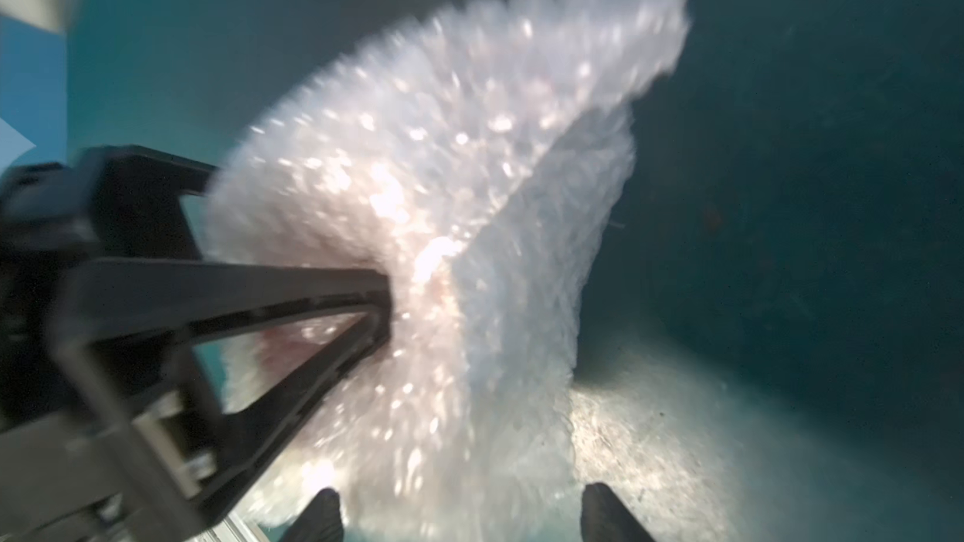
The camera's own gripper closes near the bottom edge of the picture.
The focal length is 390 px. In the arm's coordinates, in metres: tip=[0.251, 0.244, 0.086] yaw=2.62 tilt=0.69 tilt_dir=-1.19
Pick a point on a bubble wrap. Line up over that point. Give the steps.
Bubble wrap: pixel (442, 163)
Spot straight below the gripper: (555, 427)
Offset right in the image ≈ 0.004 m
Offset up in the image ≈ 0.078 m
Image right, in the arm's axes = (cos(yaw), sin(yaw)) = (cos(2.62), sin(2.62)) = (-0.867, 0.498)
Image up, in the arm's axes = (-sin(yaw), cos(yaw)) = (-0.498, -0.867)
Move = offset right × image right + offset up × image up = 0.004 × (-0.867, 0.498) + 0.078 × (-0.498, -0.867) = (-0.042, -0.066) m
Goal = tip + move = (0.251, 0.244) + (-0.042, -0.066) = (0.209, 0.178) m
Distance to move = √((-0.042)² + (-0.066)²) = 0.078 m
Already lined up (within 0.02 m)? 0.078 ≥ 0.02, so no
